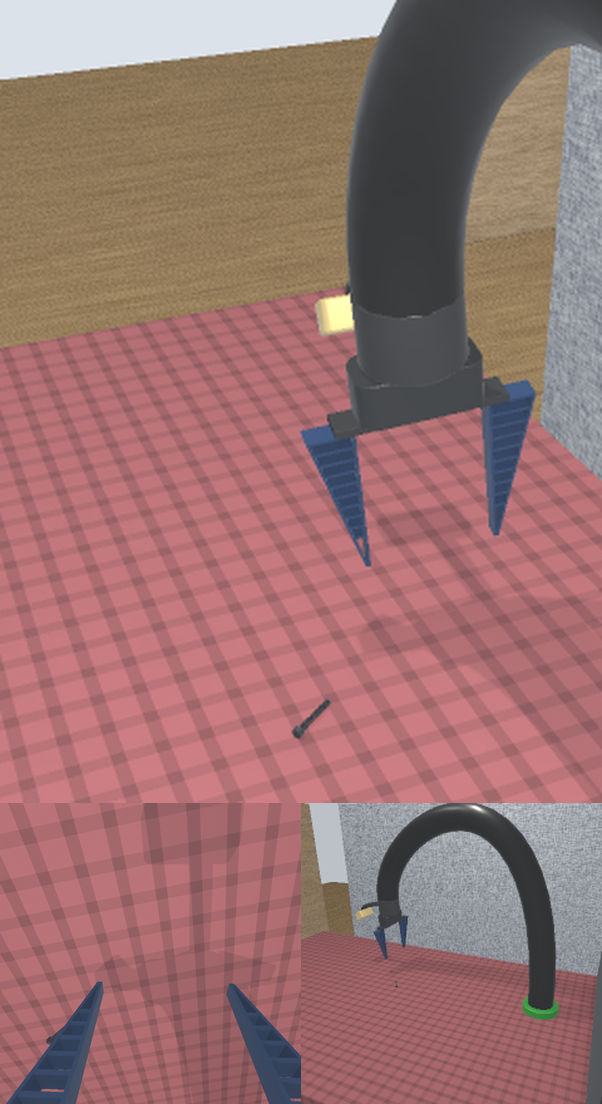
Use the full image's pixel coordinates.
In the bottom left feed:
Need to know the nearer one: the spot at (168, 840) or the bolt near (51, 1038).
the spot at (168, 840)
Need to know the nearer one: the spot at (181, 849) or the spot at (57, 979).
the spot at (181, 849)
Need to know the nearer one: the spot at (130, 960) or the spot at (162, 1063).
the spot at (130, 960)
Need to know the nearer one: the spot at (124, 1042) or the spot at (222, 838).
the spot at (222, 838)
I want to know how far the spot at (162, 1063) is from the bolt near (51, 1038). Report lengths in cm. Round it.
roughly 13 centimeters
